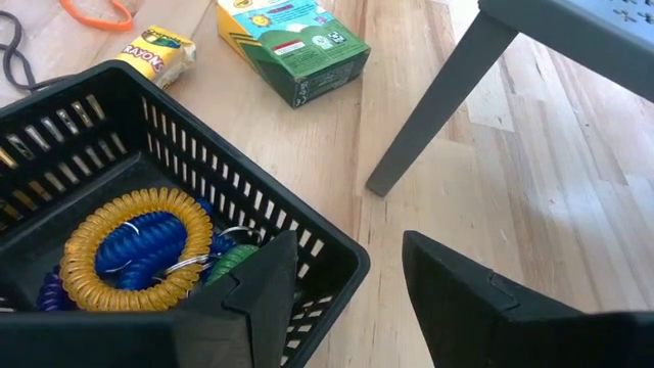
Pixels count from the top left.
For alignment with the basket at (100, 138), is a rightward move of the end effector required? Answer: no
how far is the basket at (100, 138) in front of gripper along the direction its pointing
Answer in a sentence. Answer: Measured along the approach axis, the fingertips are short of the basket at (100, 138) by 0.072 meters.
